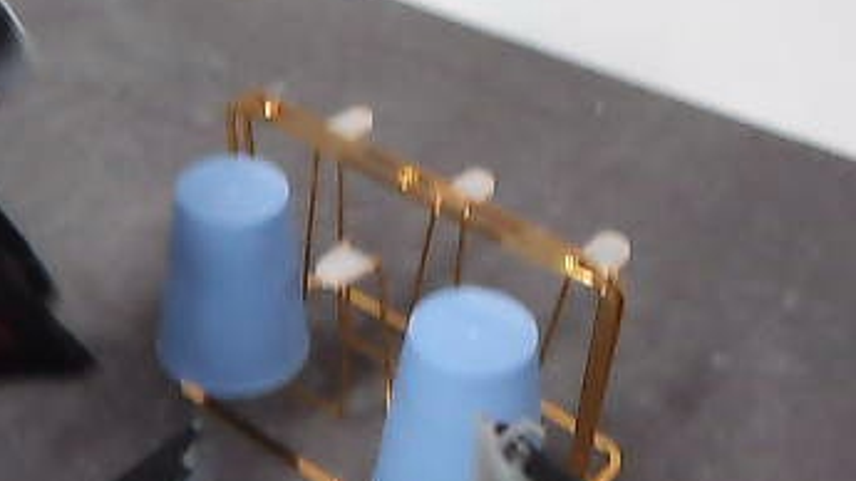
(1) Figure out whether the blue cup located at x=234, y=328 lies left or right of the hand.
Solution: I'd say left.
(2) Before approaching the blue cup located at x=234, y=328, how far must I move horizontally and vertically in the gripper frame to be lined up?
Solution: The gripper should go 6.1 cm left and 16.6 cm down.
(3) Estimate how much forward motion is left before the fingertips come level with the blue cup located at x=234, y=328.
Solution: About 37.5 cm, forward only.
